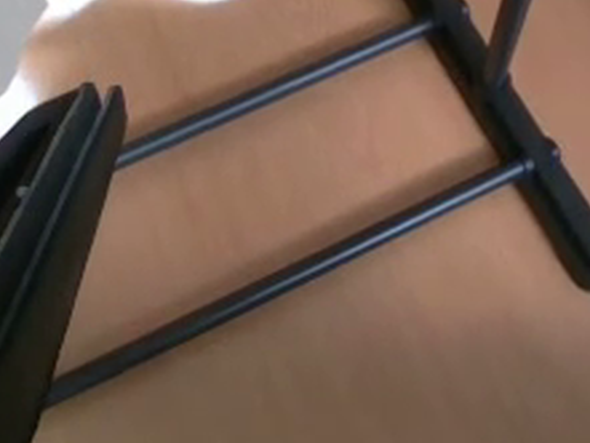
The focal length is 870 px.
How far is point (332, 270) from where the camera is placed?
75.3 centimetres

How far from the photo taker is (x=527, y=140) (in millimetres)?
746

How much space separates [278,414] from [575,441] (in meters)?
0.24

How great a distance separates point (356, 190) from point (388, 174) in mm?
32

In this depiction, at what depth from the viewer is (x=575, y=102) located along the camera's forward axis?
2.601 feet

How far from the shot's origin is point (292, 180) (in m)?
0.78

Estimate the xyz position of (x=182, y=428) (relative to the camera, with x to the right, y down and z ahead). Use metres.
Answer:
(-0.087, 0.163, 0.719)

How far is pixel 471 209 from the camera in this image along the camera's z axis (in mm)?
763

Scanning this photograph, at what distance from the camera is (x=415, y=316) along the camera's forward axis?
2.417 feet

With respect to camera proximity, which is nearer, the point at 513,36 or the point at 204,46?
the point at 513,36

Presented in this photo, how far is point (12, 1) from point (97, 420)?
357 millimetres

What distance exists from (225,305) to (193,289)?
3.7 centimetres

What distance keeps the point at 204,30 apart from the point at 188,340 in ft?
0.98

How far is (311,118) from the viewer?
798mm

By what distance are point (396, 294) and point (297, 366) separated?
0.10 m

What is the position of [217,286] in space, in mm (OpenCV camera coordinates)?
(-63, 53, 752)

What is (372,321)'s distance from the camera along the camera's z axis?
73.7 cm

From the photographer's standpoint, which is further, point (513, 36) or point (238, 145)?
point (238, 145)

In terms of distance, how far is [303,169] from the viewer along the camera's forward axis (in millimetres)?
782

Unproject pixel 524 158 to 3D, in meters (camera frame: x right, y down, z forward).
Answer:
(0.201, -0.055, 0.744)
